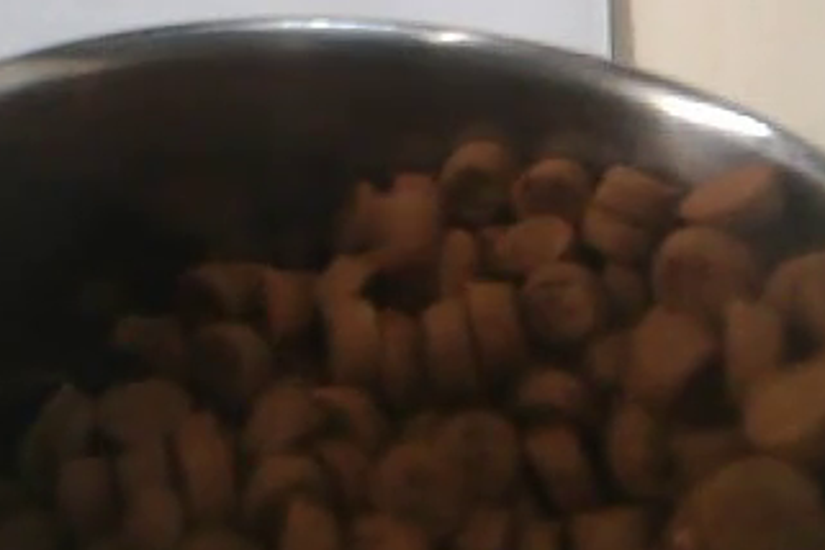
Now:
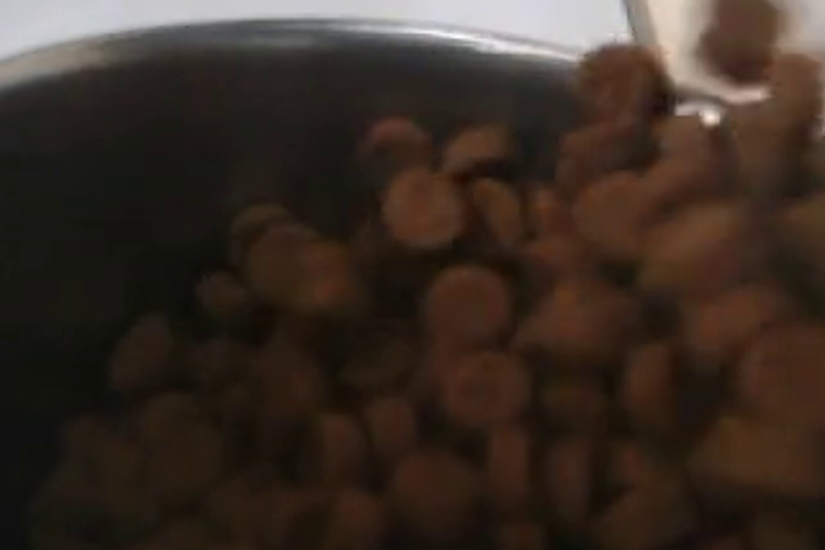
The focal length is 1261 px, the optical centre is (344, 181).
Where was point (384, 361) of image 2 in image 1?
moved
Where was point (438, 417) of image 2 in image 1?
moved
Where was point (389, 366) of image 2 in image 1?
moved
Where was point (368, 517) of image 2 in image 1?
on the gripper
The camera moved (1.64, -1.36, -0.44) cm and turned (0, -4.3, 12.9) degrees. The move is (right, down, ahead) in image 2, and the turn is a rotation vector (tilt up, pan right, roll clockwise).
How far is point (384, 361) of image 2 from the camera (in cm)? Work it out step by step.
In image 1: it moved, so can't triangulate
Estimated depth ≈ 11.2 cm
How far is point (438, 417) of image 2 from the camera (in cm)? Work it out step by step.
In image 1: it moved, so can't triangulate
Estimated depth ≈ 10.3 cm
